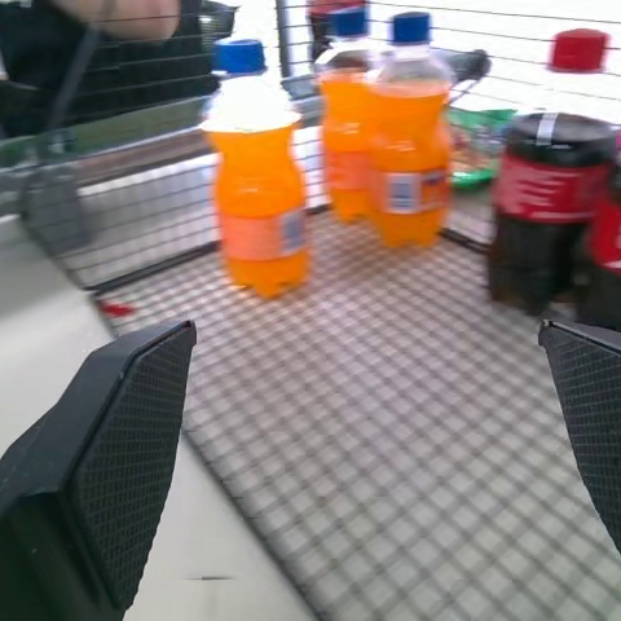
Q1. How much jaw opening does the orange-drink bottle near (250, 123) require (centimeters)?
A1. 5.0 centimeters

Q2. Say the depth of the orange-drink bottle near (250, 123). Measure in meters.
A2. 0.298 meters

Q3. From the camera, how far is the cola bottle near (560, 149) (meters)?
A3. 0.261 meters

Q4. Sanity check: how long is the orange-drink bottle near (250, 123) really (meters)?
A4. 0.159 meters

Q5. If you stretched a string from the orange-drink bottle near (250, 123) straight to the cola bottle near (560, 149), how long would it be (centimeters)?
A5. 17.0 centimeters

